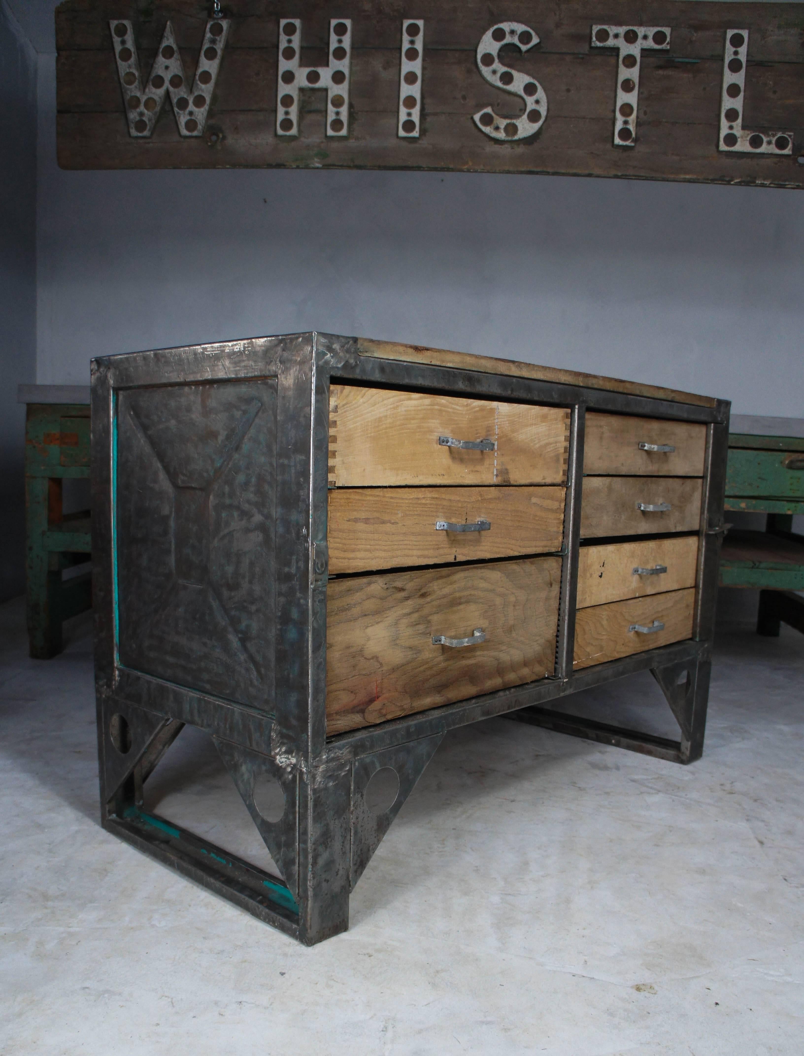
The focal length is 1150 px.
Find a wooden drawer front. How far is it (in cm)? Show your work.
Position in the image: (416, 432)
Edge pixels: (330, 434), (566, 447)
Span in the image = sqrt((566 - 330)^2 + (447 - 434)^2) = 236 px
Real span ≈ 41.3 cm
Distance from the camera = focal length * real span / span in the image = 1150 * 41.3 / 236 = 201.2 cm
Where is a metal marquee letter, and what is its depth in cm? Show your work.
Position in the image: (735, 106)
Edge pixels: (726, 31), (754, 153)
Span in the image = sqrt((754 - 726)^2 + (153 - 31)^2) = 125 px
Real span ≈ 34.7 cm
Distance from the camera = focal length * real span / span in the image = 1150 * 34.7 / 125 = 319.2 cm
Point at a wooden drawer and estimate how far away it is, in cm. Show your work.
Position in the image: (425, 508)
Edge pixels: (327, 531), (562, 516)
Span in the image = sqrt((562 - 327)^2 + (531 - 516)^2) = 235 px
Real span ≈ 41.4 cm
Distance from the camera = focal length * real span / span in the image = 1150 * 41.4 / 235 = 202.6 cm
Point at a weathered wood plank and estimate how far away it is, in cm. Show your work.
Position in the image: (521, 372)
Edge pixels: (359, 343), (714, 400)
Span in the image = sqrt((714 - 359)^2 + (400 - 343)^2) = 360 px
Real span ≈ 65.7 cm
Distance from the camera = focal length * real span / span in the image = 1150 * 65.7 / 360 = 209.9 cm
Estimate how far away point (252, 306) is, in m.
4.849
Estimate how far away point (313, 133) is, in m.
3.202
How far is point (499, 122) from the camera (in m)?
3.180
